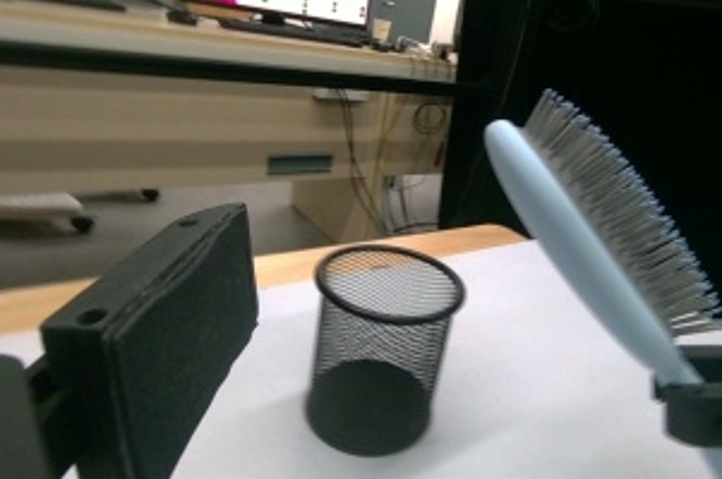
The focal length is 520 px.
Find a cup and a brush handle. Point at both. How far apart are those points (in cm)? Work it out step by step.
Cup: at (392, 293), depth ≈ 34.3 cm
Brush handle: at (550, 216), depth ≈ 17.9 cm
Difference in the image plane ≈ 9.0 cm
Depth difference = 34.3 - 17.9 = 16.4 cm
Straight-line distance = √(difference in the image plane² + depth difference²) = √(9.0² + 16.4²) = 18.7 cm
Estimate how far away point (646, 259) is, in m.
0.187
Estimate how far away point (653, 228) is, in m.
0.188
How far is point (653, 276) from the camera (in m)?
0.185
